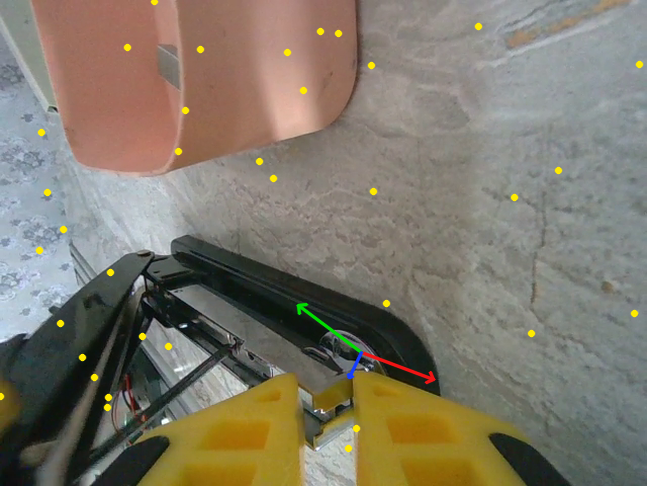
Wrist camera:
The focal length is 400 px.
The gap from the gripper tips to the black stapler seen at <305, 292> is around 3 centimeters.
